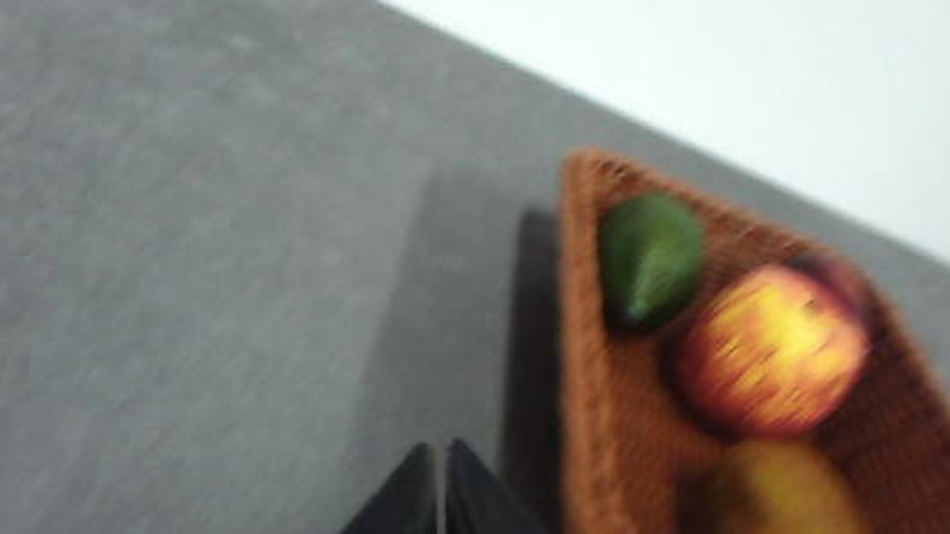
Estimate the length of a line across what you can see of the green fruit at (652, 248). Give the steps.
Physical size: about 7.2 cm
Edge pixels: (652, 191), (652, 330)
Size in pixels = 330 - 191 = 139 px
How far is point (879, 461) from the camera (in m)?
0.367
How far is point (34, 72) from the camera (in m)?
0.394
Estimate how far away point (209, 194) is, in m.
0.372
